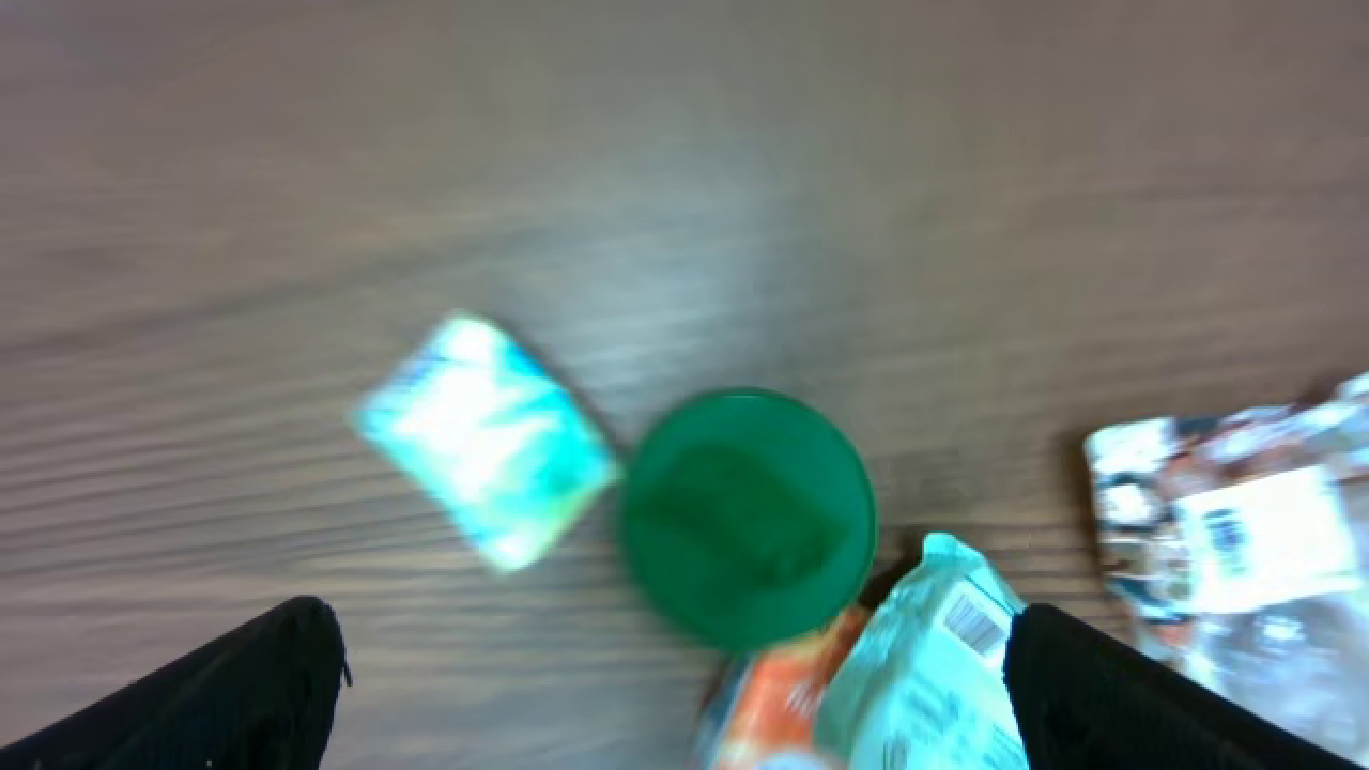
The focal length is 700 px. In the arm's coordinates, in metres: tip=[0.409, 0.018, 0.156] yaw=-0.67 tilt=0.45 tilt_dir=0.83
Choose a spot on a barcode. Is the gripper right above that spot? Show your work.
Barcode: pixel (1228, 535)
Going straight down, the gripper lands at: (668, 530)
Offset right in the image ≈ 0.180 m
Offset up in the image ≈ -0.010 m
Image right, in the arm's axes = (cos(yaw), sin(yaw)) = (cos(-0.67), sin(-0.67)) = (0.784, -0.621)
Image up, in the arm's axes = (-sin(yaw), cos(yaw)) = (0.621, 0.784)
Move = offset right × image right + offset up × image up = 0.180 × (0.784, -0.621) + (-0.010) × (0.621, 0.784) = (0.135, -0.120) m
Goal = tip + move = (0.409, 0.018) + (0.135, -0.120) = (0.544, -0.102) m
Length of the move = √(0.135² + (-0.120)²) = 0.181 m
Lined up (within 0.02 m)? 0.181 ≥ 0.02, so no
